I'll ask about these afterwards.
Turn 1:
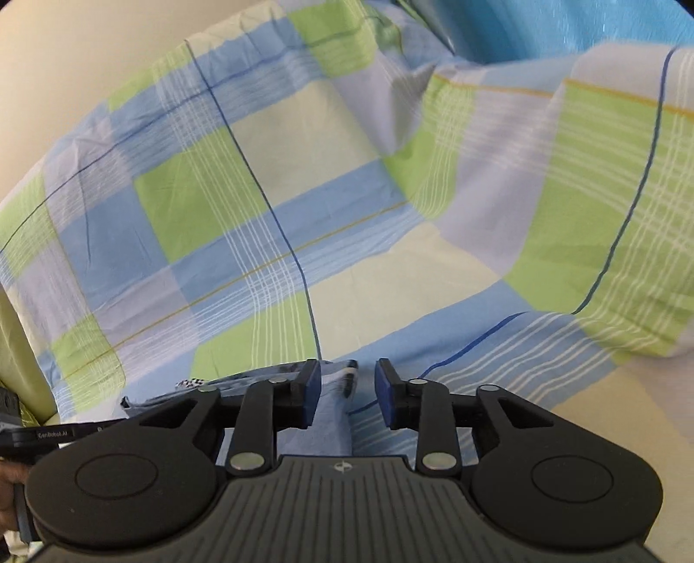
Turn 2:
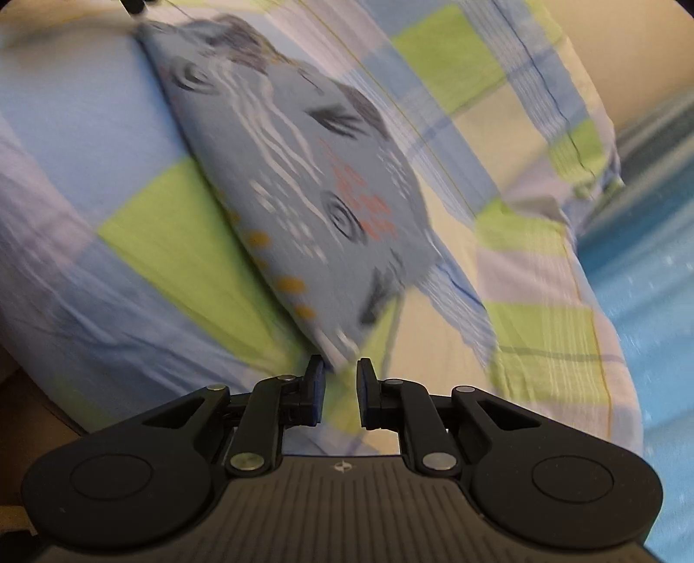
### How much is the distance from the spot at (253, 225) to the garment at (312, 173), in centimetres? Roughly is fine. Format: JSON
{"result_cm": 7}

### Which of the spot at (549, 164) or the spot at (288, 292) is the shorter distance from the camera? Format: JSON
{"result": "spot at (288, 292)"}

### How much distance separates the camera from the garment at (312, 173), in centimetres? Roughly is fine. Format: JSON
{"result_cm": 18}

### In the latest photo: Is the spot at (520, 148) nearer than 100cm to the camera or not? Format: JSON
{"result": true}

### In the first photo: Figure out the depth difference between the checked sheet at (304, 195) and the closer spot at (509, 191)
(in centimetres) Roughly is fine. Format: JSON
{"result_cm": 20}

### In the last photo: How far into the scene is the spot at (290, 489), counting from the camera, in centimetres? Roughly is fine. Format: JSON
{"result_cm": 5}

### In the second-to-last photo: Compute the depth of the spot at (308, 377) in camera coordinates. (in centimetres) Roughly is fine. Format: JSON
{"result_cm": 11}

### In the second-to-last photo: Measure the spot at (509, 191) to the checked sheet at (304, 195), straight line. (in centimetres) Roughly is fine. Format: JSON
{"result_cm": 28}

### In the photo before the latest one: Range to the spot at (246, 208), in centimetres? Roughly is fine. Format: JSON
{"result_cm": 43}

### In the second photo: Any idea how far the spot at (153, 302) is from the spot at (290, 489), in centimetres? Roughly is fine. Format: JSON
{"result_cm": 9}

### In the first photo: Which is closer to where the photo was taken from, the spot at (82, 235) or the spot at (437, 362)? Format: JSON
{"result": "spot at (437, 362)"}

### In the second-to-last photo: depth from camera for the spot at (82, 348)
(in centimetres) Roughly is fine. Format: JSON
{"result_cm": 43}

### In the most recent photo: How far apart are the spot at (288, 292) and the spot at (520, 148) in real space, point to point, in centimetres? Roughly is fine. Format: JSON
{"result_cm": 56}

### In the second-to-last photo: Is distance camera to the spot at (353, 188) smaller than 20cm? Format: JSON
{"result": false}

